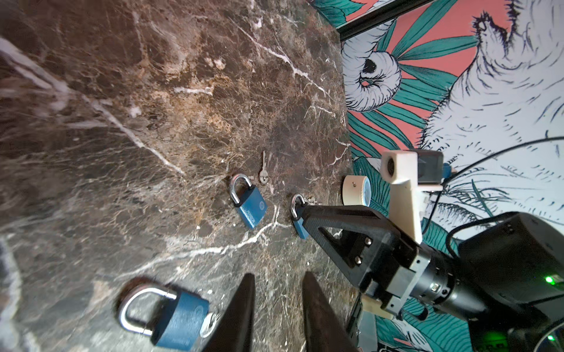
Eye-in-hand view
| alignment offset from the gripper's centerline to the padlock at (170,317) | 8cm left / 9cm down |
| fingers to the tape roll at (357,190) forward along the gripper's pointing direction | 35cm |
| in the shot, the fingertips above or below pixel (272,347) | above |
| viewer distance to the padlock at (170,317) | 16cm |
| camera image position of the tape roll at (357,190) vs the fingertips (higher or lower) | higher |
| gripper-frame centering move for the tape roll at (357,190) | 20cm right / 17cm down |
